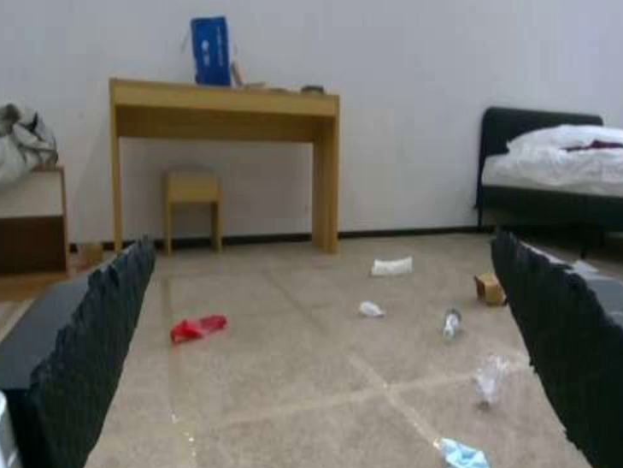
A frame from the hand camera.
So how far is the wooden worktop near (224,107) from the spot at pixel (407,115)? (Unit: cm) About 158.9 centimeters
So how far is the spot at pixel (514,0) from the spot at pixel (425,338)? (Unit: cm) About 309.1 centimeters
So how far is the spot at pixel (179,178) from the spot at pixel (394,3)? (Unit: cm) About 192.3 centimeters
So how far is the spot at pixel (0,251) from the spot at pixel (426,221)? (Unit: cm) About 292.2 centimeters
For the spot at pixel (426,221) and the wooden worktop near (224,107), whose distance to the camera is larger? The spot at pixel (426,221)
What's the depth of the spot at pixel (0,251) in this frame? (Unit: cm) About 182.0 centimeters
